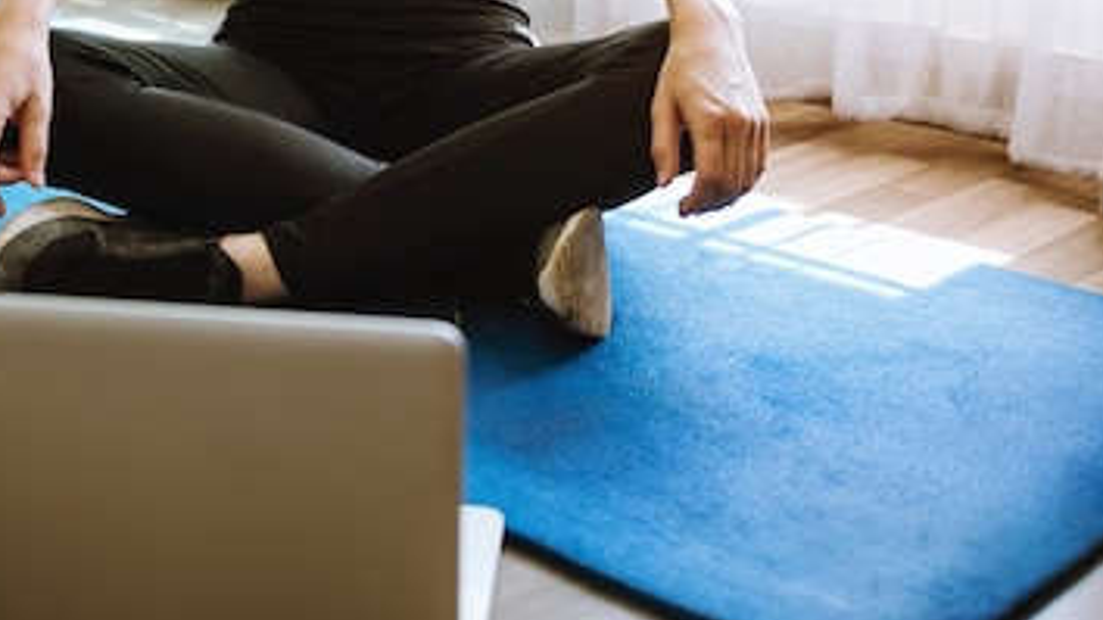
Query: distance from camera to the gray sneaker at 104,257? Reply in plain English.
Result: The gray sneaker at 104,257 lies at roughly 2.463 meters from the camera.
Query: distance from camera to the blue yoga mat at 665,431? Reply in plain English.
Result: The blue yoga mat at 665,431 lies at roughly 2.419 meters from the camera.
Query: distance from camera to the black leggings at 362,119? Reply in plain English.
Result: The black leggings at 362,119 lies at roughly 2.703 meters from the camera.
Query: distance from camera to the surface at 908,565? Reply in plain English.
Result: The surface at 908,565 lies at roughly 2.208 meters from the camera.
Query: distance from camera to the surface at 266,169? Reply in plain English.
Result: The surface at 266,169 lies at roughly 2.527 meters from the camera.
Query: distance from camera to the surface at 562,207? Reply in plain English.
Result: The surface at 562,207 lies at roughly 2.516 meters from the camera.
